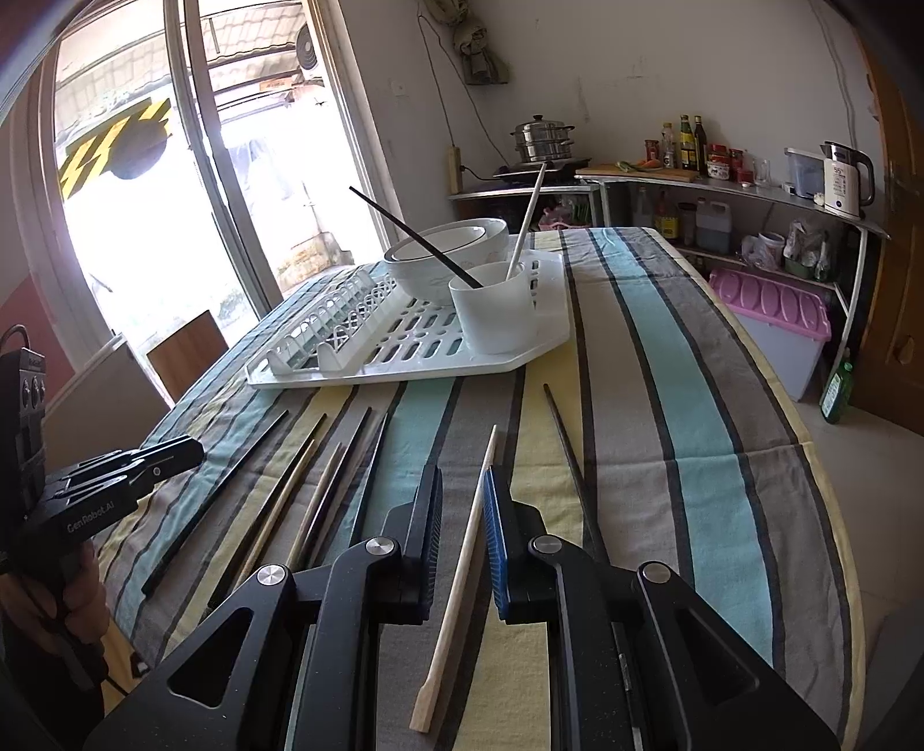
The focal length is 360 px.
1. which way does the black chopstick located at (440, 256) move in the image to get to the wooden chopstick located at (447, 629), up or down?
Down.
2. Check this for me: is the white cup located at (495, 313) wider than 4 cm?
Yes.
3. In the image, is the white cup down or up with respect to the wooden chopstick located at (447, 629)?
Up.
4. To get to the wooden chopstick located at (447, 629), which way along the depth axis does the white cup move, closer to the camera or farther from it?
Closer.
